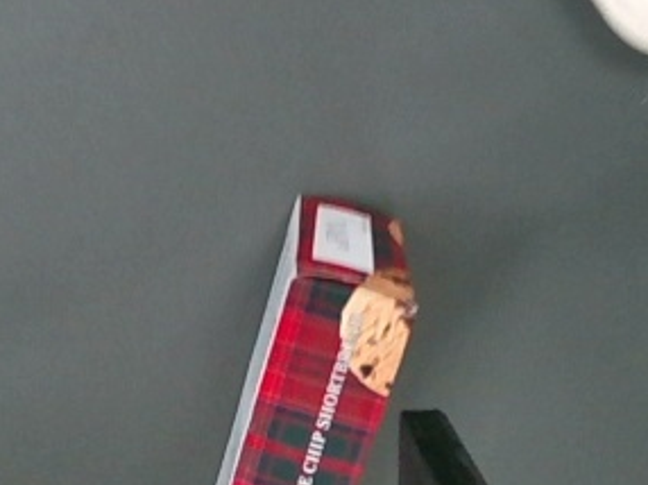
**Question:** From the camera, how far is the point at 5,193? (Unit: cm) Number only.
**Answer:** 35.1

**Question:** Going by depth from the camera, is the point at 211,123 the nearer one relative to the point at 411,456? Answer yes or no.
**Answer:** No.

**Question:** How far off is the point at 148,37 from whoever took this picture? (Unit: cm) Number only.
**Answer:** 33.4

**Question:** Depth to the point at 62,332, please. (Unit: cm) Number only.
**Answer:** 37.4

